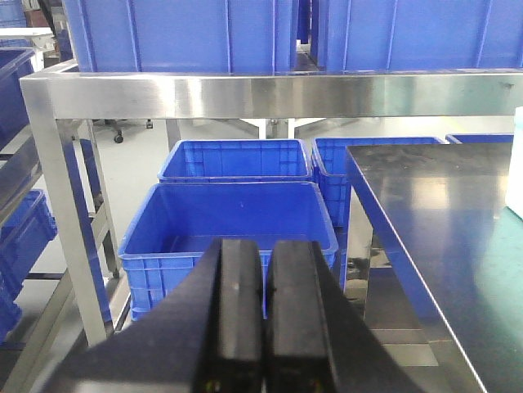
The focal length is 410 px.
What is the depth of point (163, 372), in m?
0.060
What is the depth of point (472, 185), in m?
0.470
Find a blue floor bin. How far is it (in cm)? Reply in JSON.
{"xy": [175, 225], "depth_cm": 104.2}
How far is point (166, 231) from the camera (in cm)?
102.0
